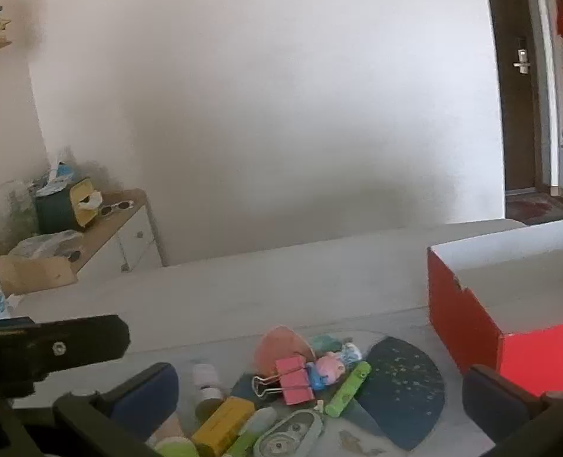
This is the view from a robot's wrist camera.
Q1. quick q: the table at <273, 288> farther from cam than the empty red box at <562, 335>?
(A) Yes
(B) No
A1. A

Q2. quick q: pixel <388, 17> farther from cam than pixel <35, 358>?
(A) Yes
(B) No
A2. A

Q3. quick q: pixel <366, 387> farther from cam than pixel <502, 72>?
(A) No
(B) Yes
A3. A

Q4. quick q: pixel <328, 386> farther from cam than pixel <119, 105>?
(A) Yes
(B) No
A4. B

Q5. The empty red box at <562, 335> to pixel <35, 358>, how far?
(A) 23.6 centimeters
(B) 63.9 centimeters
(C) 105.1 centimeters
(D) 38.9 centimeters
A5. D

